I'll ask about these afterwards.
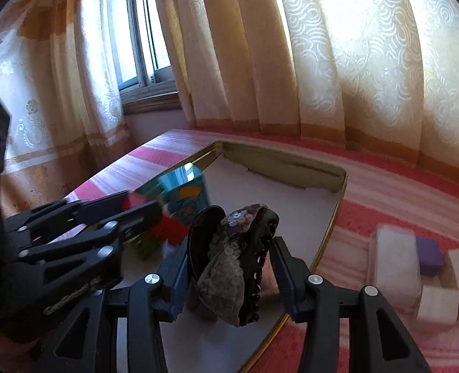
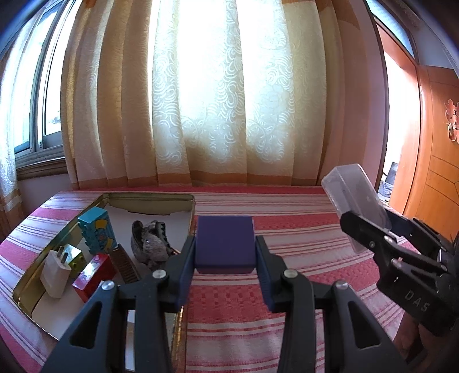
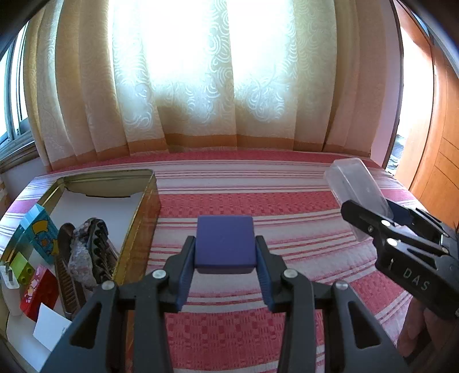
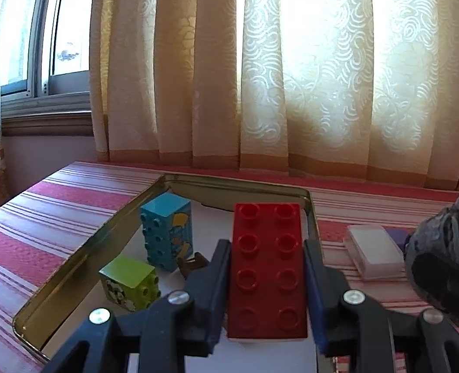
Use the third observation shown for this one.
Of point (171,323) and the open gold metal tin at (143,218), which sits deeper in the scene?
the open gold metal tin at (143,218)
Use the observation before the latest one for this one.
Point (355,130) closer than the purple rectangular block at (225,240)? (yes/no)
no
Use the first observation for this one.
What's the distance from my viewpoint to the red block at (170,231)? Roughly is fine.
approximately 14 cm
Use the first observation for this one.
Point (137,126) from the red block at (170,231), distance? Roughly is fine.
approximately 78 cm
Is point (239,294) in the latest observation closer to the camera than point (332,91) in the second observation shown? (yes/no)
yes
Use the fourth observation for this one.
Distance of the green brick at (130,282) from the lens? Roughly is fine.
approximately 18 cm
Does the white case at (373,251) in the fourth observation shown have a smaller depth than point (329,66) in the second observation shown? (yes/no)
yes
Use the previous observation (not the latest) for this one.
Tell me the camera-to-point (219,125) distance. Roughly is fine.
approximately 35 cm
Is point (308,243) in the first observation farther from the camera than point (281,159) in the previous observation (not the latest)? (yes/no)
no
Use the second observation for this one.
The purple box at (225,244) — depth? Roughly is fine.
approximately 11 cm
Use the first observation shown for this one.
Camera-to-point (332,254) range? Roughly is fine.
approximately 16 cm
